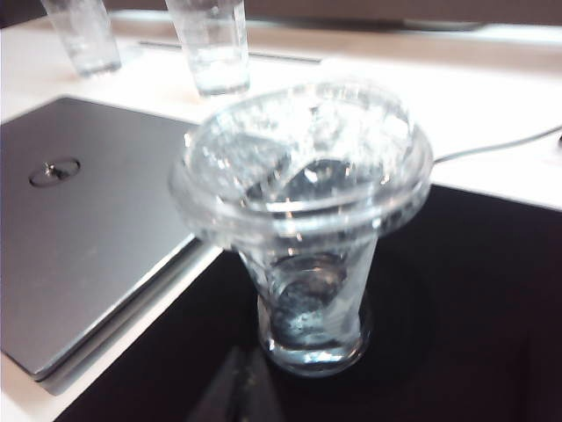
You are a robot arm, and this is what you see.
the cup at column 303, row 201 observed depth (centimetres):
11
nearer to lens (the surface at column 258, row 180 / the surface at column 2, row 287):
surface at column 258, row 180
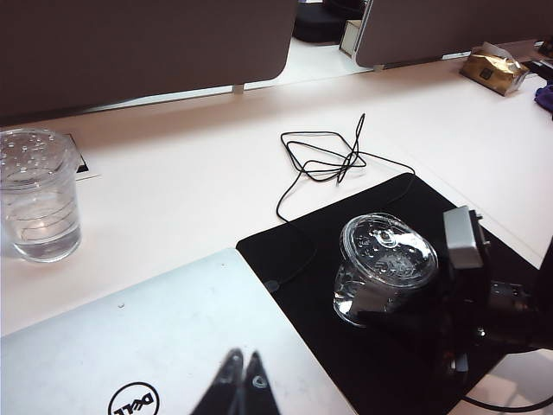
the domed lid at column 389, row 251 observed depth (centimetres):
39
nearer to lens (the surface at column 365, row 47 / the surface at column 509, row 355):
surface at column 509, row 355
